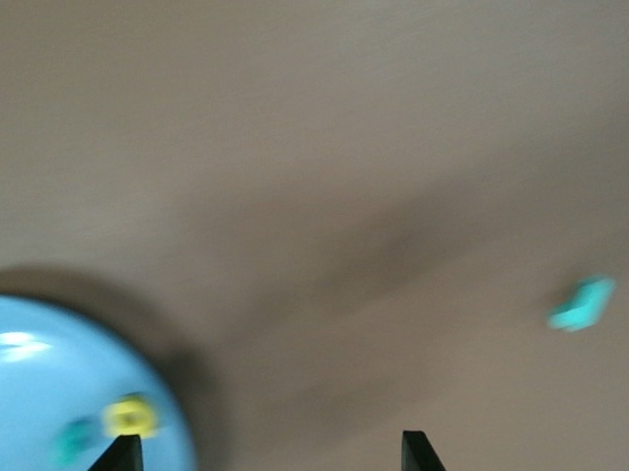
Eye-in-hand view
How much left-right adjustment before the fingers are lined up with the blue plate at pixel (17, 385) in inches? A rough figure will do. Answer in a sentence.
The sideways correction needed to align the end effector with the blue plate at pixel (17, 385) is 6 in left.
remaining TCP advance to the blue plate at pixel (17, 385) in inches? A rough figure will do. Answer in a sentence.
Along the gripper's pointing direction, the blue plate at pixel (17, 385) lies ahead of the fingertips by 4 in.
